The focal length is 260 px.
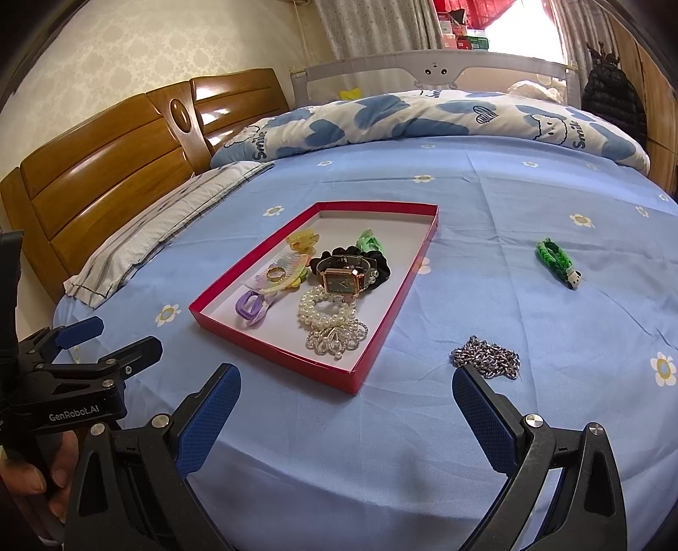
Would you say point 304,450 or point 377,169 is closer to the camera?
point 304,450

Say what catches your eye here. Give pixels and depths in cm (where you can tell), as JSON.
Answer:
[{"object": "silver brooch", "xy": [337, 337], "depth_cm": 21.8}, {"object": "watch", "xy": [343, 282], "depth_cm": 23.2}, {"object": "silver chain", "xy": [487, 358]}, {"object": "red shallow tray", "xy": [278, 354], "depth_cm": 19.2}, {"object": "green woven bracelet", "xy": [557, 263]}, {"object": "pearl bracelet", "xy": [324, 312]}]

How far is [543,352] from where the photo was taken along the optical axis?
165mm

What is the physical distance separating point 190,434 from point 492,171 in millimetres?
648

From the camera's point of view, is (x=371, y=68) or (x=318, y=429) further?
(x=371, y=68)

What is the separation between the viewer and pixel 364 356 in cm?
17.4

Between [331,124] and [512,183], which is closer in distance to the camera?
[512,183]

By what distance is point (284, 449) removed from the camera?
5.96 inches

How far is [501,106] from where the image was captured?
65.4 cm

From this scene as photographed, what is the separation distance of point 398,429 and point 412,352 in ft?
0.22

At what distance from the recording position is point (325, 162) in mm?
719

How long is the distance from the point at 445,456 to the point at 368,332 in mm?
122

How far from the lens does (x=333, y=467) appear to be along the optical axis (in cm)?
13.7

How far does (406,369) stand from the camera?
18.8 cm

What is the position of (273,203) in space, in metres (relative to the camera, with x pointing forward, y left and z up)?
(0.542, 0.157, 0.193)

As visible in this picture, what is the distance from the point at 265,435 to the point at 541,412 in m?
0.20

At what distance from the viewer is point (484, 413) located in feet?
0.26

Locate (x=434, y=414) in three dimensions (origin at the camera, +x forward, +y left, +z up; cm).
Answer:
(15.3, -6.0, -8.2)
